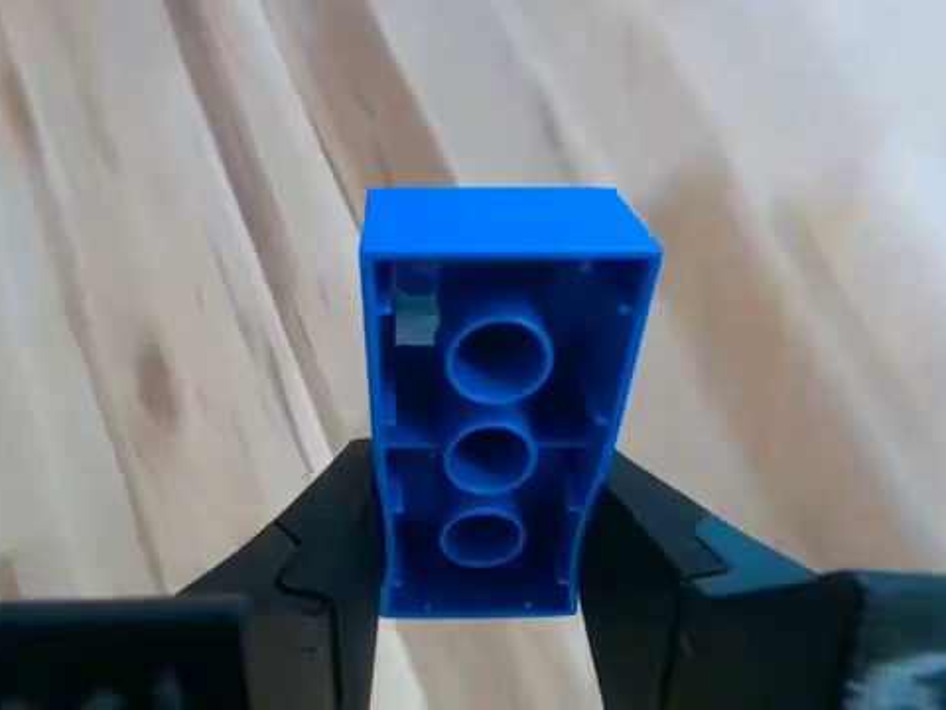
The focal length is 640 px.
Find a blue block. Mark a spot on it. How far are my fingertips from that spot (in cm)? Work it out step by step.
Where the fingertips would meet: pixel (469, 463), depth ≈ 10.9 cm
Blue block: pixel (489, 543), depth ≈ 9.3 cm
Ahead = object depth − fingertip depth = 9.3 − 10.9 = -1.6 cm
Right of the fingertips ≈ 0.1 cm
Down from the fingertips ≈ 0.9 cm
Straight-line distance = √(ahead² + right² + down²) = √((-1.6)² + 0.1² + 0.9²) = 1.8 cm
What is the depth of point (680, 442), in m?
0.21
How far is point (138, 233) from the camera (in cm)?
29.1
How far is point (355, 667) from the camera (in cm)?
7.0
